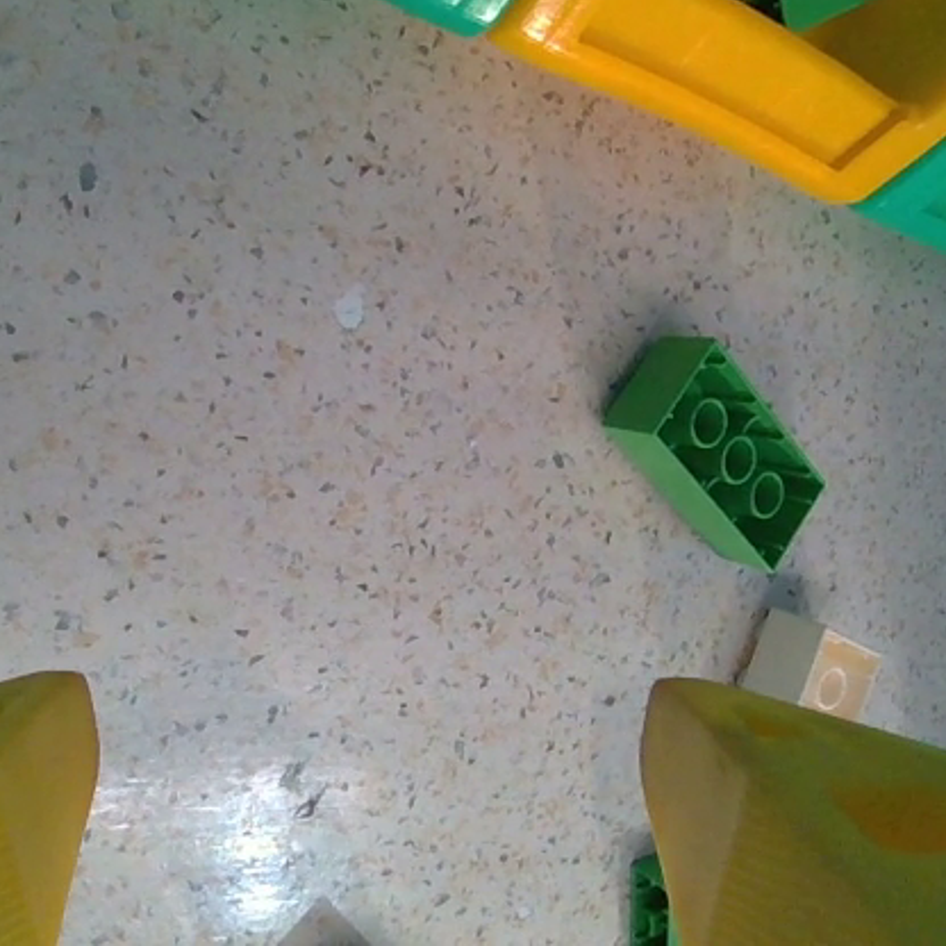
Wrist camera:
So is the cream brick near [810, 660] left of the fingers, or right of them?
right
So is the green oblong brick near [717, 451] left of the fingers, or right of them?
right
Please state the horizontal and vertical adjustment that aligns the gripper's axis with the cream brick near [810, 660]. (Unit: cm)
right 12.9 cm; down 11.2 cm
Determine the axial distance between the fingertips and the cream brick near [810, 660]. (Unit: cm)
12.9 cm
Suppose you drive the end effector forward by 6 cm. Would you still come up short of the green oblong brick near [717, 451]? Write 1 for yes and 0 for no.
1
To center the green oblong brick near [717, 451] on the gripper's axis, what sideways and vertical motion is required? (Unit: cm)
right 9.2 cm; down 4.6 cm
